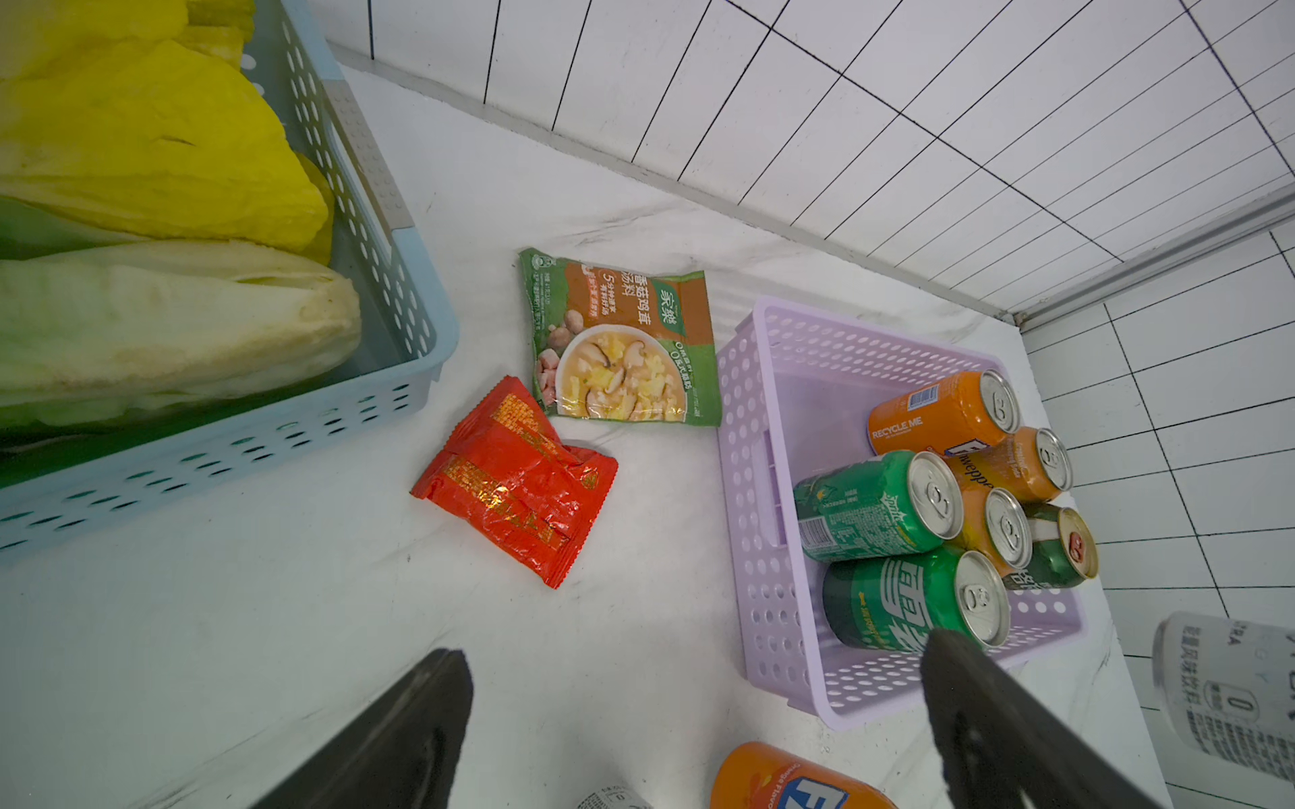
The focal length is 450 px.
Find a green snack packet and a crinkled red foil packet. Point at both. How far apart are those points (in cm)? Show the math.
Green snack packet: pixel (622, 341), depth ≈ 33.8 cm
Crinkled red foil packet: pixel (528, 487), depth ≈ 26.6 cm
Gap across the image ≈ 10.2 cm
Depth gap = 33.8 - 26.6 = 7.2 cm
Distance = √(gap across the image² + depth gap²) = √(10.2² + 7.2²) = 12.5 cm
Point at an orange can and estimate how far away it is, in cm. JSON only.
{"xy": [955, 416], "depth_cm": 37.6}
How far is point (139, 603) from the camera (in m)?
0.195
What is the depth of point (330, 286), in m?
0.207
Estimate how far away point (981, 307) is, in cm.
69.5
